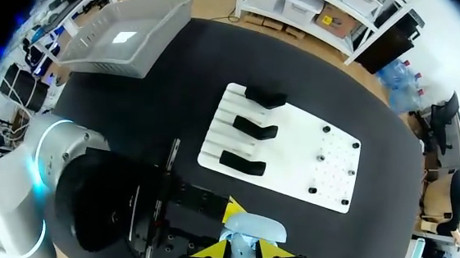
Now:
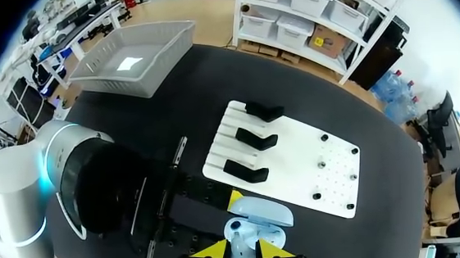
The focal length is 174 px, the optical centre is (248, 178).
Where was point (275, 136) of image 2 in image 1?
[275, 127]
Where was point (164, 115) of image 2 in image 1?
[157, 98]
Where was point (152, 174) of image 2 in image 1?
[145, 183]
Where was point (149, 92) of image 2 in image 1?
[142, 72]
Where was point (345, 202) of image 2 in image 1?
[340, 197]
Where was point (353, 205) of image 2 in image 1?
[348, 201]
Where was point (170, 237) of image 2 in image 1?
[167, 243]
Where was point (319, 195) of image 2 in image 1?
[315, 189]
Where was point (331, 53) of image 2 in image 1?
[339, 33]
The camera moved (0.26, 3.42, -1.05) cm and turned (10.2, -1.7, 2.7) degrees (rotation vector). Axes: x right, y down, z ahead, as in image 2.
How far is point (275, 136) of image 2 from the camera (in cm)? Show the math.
Same point in image 1: (275, 127)
Lens distortion: small
Corrected for the turn = (275, 127) rotated by (-10.2, 1.7, -2.7) degrees = (278, 158)
Disparity in y = 158 - 136 = 22 px
Pixels from centre = 158 - 178 = -20 px
Depth = (focal length * move down - pixels from centre * move ahead) / disparity = (174 * 3.42 - (-20) * (-1.05)) / 22 = (595.08 - 21) / 22 = 574.08 / 22 = 26.1 cm
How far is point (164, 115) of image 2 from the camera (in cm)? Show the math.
Same point in image 1: (157, 98)
Lens distortion: too large to triangulate
Depth: about 29.9 cm
